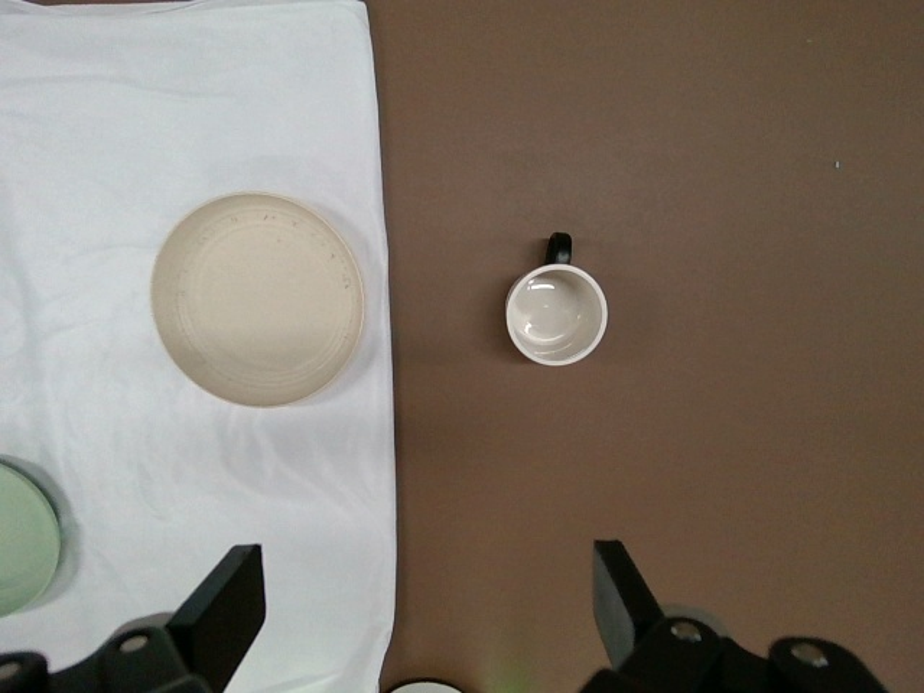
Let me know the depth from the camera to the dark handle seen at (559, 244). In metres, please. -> 0.558 metres
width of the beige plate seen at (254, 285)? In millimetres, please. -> 221 millimetres
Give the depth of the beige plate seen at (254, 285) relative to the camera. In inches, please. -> 23.6 inches
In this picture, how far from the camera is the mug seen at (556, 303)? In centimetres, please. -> 60.3 centimetres
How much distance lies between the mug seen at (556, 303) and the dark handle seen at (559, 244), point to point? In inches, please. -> 2.8 inches
